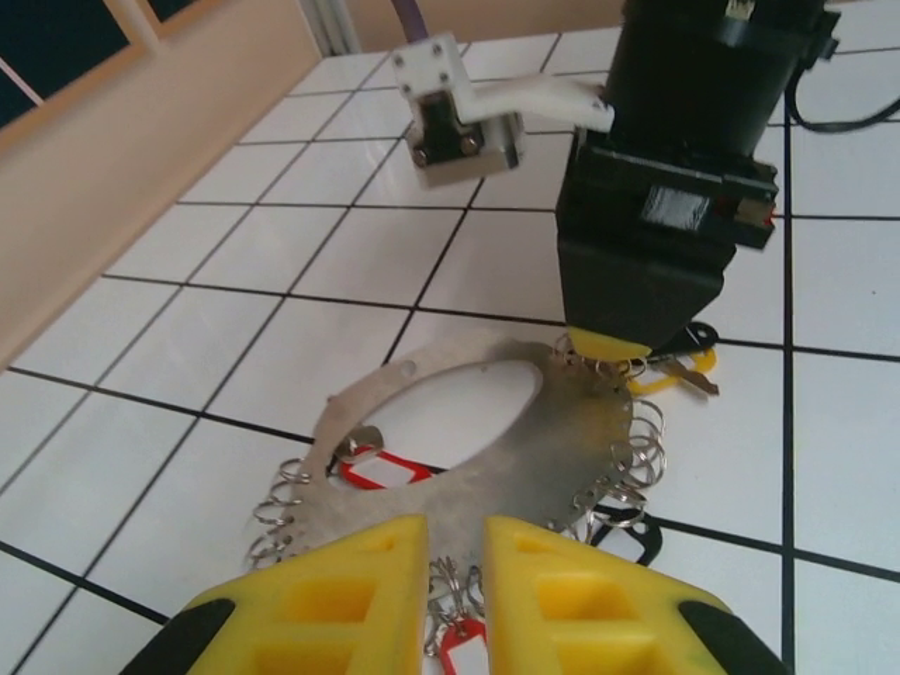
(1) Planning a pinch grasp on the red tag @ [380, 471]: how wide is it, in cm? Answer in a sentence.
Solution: Measured across, the red tag @ [380, 471] comes to 1.9 cm.
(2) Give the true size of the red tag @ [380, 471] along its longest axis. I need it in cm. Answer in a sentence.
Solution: Lengthwise, the red tag @ [380, 471] comes in at around 3.9 cm.
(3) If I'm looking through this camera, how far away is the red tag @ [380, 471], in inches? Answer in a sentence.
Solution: The camera sees the red tag @ [380, 471] at a depth of 10.7 in.
